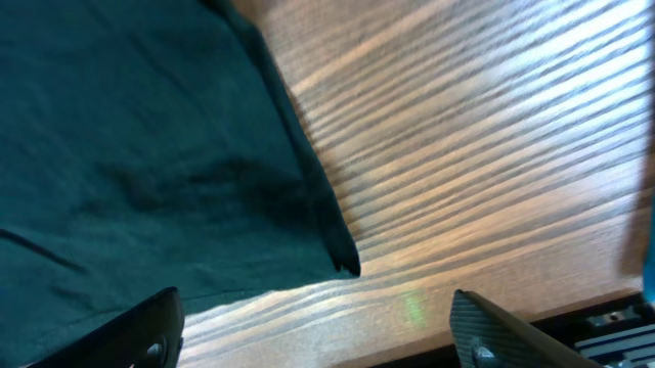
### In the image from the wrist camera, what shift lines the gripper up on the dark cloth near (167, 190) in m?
0.073 left, 0.004 up

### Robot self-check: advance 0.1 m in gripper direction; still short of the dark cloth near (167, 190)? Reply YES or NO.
NO.

